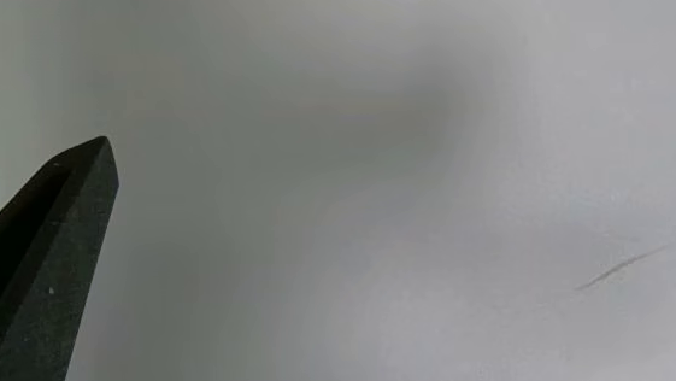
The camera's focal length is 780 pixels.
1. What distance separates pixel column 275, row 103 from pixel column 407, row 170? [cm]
4.6 cm
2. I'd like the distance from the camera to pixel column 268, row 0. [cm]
24.1 cm
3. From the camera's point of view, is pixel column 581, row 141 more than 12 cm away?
yes
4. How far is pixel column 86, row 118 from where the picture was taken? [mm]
245 mm
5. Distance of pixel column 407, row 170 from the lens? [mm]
240 mm
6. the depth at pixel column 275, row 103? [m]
0.242 m
